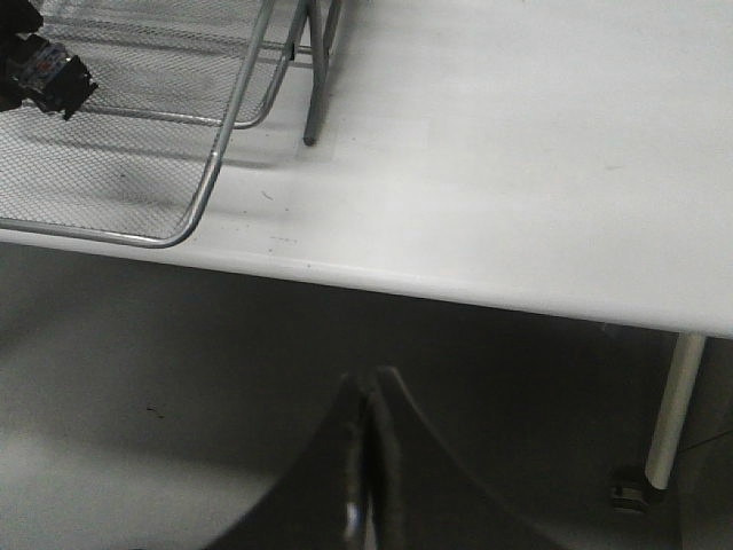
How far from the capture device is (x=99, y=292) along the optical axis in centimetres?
115.1

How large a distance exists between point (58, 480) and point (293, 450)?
442mm

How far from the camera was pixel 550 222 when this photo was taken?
16.70 inches

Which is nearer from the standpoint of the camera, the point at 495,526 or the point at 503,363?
the point at 495,526

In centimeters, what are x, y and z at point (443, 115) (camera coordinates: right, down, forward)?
(6.8, -12.4, 47.7)

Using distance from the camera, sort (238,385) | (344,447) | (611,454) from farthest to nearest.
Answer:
(238,385)
(611,454)
(344,447)

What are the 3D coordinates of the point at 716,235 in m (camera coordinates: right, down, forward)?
(0.258, -0.019, 0.416)

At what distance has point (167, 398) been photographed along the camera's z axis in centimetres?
112.5

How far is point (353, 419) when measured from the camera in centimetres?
9.1

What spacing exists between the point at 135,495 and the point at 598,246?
97.0 centimetres

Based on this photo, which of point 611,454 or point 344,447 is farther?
point 611,454

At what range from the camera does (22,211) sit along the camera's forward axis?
17.27 inches

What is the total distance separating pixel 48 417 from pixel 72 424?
54mm

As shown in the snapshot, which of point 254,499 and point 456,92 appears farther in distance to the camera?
point 254,499

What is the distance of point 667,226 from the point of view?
42.1cm

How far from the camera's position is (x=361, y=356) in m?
1.142

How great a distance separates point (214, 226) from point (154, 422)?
0.812 m

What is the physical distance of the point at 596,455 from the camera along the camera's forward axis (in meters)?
1.017

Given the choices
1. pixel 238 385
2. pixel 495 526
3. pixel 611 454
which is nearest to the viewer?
pixel 495 526

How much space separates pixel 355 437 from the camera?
86 millimetres

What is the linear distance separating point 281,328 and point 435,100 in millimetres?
757

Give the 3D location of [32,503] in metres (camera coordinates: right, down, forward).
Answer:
(-0.608, 0.445, 1.045)

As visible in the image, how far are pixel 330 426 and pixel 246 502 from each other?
1.044m
